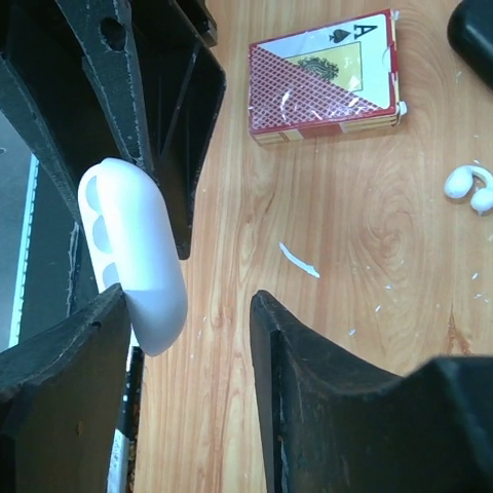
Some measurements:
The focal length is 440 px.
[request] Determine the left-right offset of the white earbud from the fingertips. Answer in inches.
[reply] The left-right offset of the white earbud with respect to the end effector is 5.7 in to the right.
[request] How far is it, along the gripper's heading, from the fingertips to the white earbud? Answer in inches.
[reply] The approach depth from the fingertips to the white earbud is about 3.9 in.
